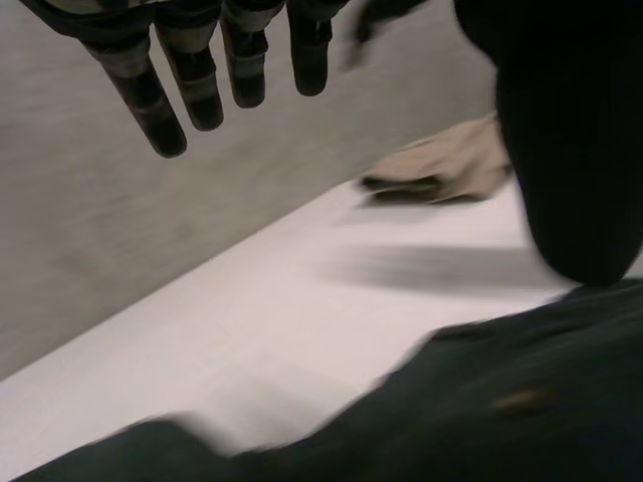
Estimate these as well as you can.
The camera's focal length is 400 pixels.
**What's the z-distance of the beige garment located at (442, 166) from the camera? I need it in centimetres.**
56 cm.

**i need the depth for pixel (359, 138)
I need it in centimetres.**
103 cm.

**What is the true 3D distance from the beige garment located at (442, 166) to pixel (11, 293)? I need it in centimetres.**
65 cm.

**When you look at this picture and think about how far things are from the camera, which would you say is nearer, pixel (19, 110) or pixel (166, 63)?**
Pixel (19, 110).

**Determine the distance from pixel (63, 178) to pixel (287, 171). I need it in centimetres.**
43 cm.

